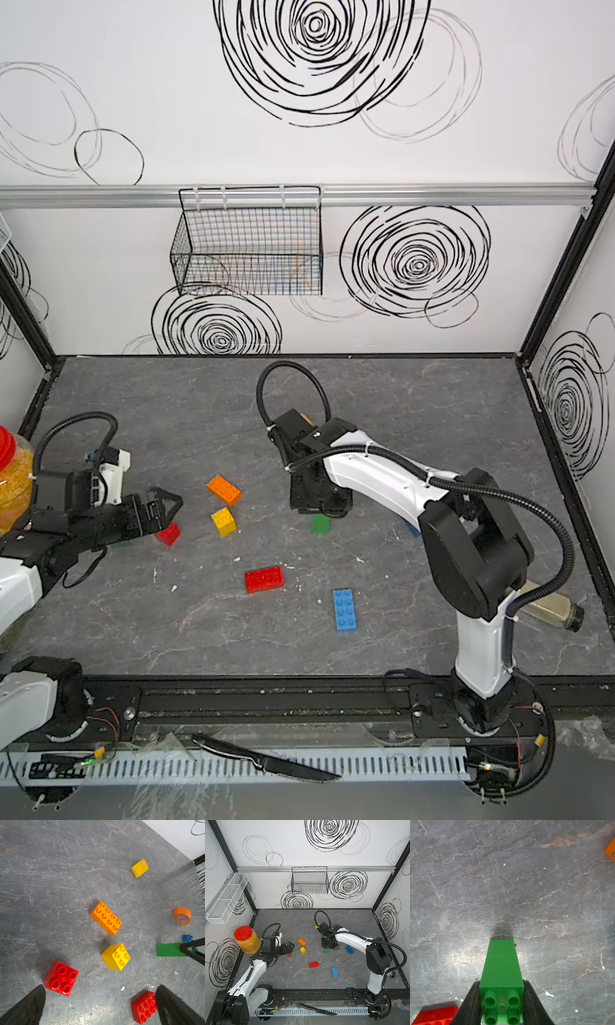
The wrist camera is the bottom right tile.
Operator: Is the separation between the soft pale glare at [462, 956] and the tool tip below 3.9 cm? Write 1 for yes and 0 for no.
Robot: 0
